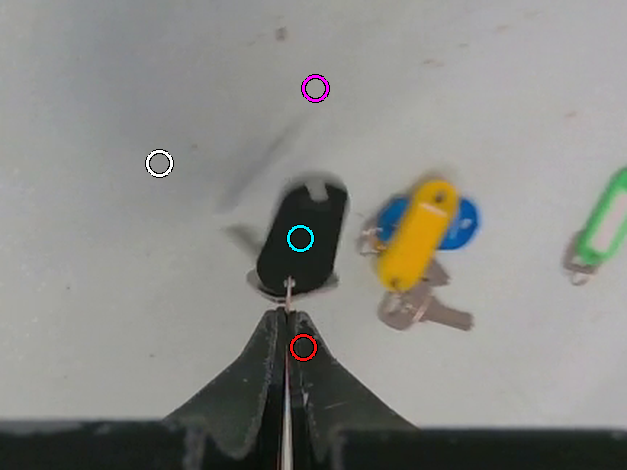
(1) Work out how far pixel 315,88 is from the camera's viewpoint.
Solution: roughly 7.8 in
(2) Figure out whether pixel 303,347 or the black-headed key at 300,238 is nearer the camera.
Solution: pixel 303,347
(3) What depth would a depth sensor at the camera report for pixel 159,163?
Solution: roughly 7.3 in
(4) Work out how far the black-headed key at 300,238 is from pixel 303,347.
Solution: roughly 4.2 in
